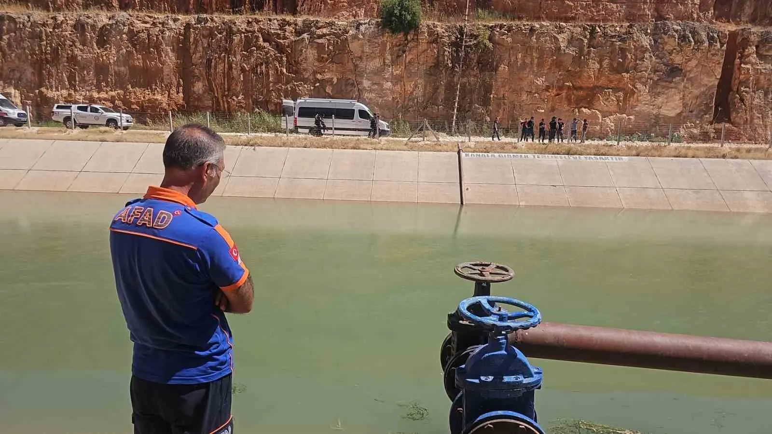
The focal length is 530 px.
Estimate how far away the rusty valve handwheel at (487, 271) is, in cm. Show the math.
Edges: (453, 270), (514, 274)
Actual size ≈ 39.4 cm
Size in pixels = sqrt((514 - 453)^2 + (274 - 270)^2) = 61 px
Distance from the camera = focal length * actual size / size in pixels = 530 * 39.4 / 61 = 342.3 cm
